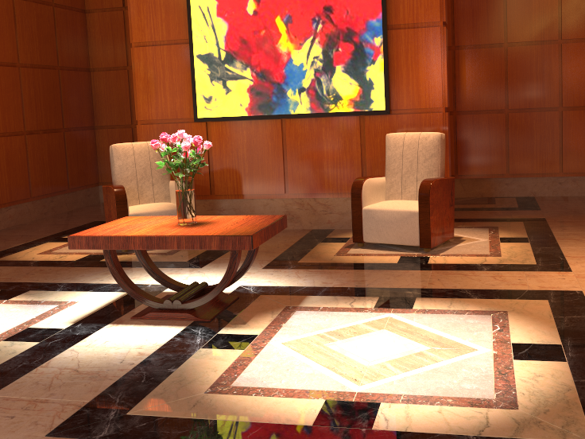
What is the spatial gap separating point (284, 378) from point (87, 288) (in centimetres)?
240

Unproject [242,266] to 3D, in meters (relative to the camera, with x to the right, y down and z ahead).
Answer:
(-0.32, 0.30, 4.58)

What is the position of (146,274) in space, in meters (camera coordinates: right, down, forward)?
(-1.13, 0.42, 5.54)

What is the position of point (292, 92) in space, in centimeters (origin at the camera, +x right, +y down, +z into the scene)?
(0, -124, 686)

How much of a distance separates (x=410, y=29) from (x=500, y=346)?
3843 millimetres

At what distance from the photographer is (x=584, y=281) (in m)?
4.64

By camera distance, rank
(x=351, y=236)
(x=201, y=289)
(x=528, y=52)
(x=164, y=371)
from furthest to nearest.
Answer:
(x=528, y=52), (x=351, y=236), (x=201, y=289), (x=164, y=371)

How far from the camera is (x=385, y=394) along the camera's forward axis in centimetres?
305

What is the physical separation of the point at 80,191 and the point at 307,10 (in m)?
4.58

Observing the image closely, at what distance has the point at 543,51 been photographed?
8255 millimetres

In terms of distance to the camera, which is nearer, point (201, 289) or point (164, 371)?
point (164, 371)

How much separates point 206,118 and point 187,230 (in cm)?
307

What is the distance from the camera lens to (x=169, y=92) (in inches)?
286

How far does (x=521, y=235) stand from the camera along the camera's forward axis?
629 cm

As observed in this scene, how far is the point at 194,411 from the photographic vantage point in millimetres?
3006

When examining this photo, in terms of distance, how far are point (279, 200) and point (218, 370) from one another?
3844 millimetres

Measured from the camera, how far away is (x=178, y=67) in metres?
7.19

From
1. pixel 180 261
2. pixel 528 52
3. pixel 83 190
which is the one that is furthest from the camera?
pixel 83 190

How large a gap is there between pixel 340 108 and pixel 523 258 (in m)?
2.33

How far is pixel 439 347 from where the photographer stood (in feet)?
11.7

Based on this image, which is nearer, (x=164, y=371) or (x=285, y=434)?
(x=285, y=434)

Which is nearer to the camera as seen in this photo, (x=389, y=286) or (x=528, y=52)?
(x=389, y=286)

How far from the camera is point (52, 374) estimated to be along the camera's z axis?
352cm
